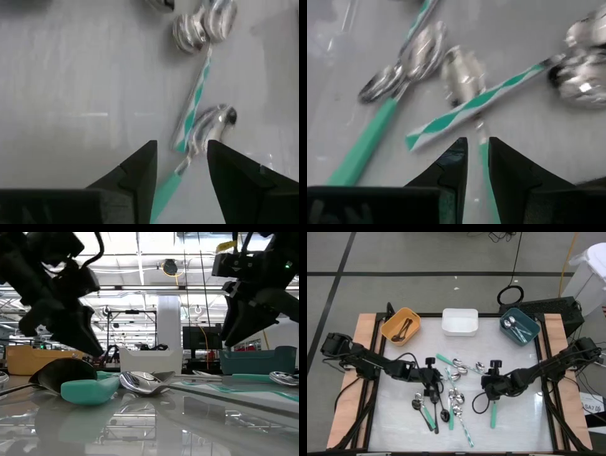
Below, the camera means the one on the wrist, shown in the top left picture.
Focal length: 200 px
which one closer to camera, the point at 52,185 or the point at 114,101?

The point at 52,185

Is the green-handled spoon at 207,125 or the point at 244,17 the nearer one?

The green-handled spoon at 207,125

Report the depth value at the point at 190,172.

0.183 metres

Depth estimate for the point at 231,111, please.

0.186 metres

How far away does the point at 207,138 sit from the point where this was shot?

0.180 metres

